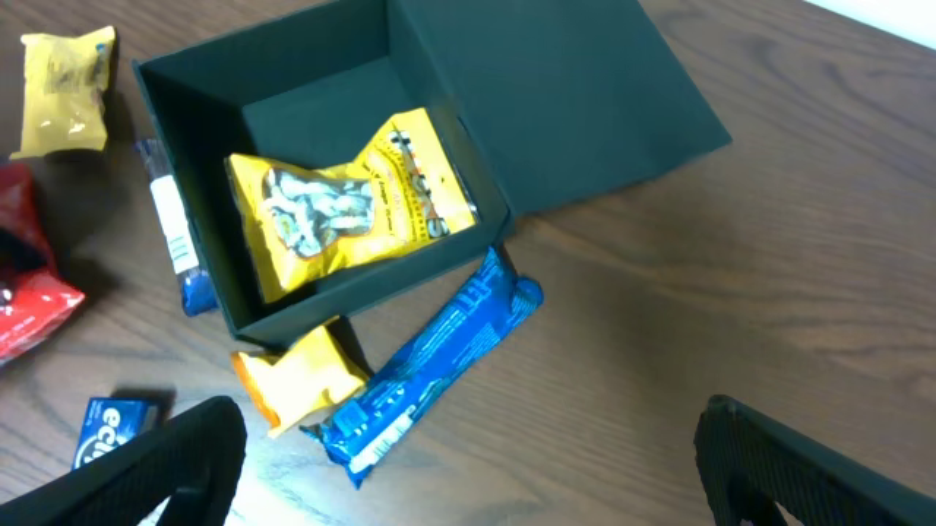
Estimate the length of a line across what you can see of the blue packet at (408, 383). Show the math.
Physical span ≈ 16.8 cm
Endpoints: (331, 458), (517, 278)
Span in the image = √((517 - 331)² + (458 - 278)²) = 259 px
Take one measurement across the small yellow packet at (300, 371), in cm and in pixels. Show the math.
Physical span ≈ 6.4 cm
Endpoints: (251, 397), (339, 352)
Span in the image = √((339 - 251)² + (397 - 352)²) = 99 px
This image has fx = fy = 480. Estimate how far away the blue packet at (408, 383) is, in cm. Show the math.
Distance from the camera = focal length · physical span / span in the image = 480 · 16.8 / 259 = 31.1 cm
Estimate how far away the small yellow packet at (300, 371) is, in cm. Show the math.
Distance from the camera = focal length · physical span / span in the image = 480 · 6.4 / 99 = 31.0 cm
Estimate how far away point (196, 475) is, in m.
0.083
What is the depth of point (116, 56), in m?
0.389
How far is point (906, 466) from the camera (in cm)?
35.8
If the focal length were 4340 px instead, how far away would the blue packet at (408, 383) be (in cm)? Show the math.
Distance from the camera = focal length · physical span / span in the image = 4340 · 16.8 / 259 = 281.5 cm
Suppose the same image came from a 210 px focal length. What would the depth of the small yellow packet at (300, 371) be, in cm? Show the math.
Distance from the camera = focal length · physical span / span in the image = 210 · 6.4 / 99 = 13.6 cm
